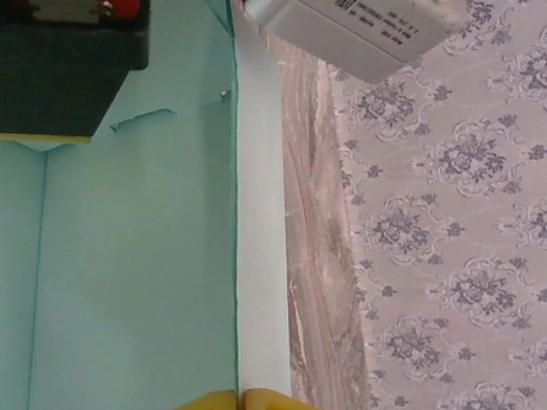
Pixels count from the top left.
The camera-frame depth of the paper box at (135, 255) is 15 cm.
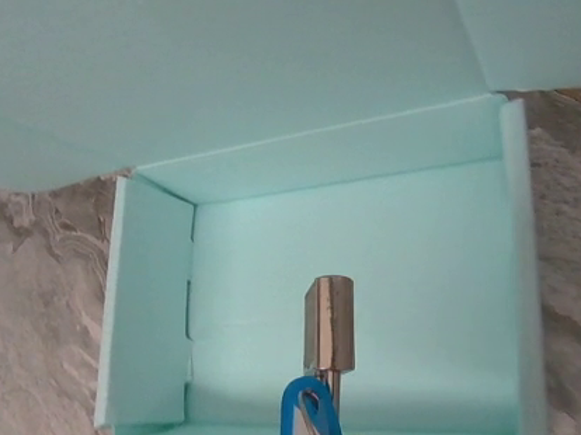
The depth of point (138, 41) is 13 cm.
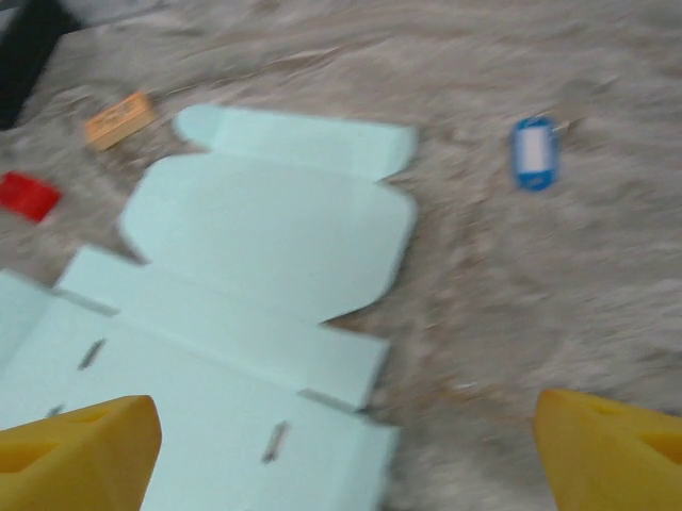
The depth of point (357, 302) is 24 cm.
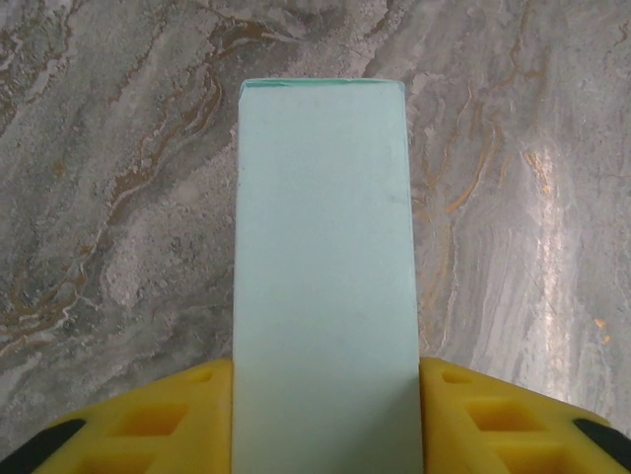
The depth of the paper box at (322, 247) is 9 cm.
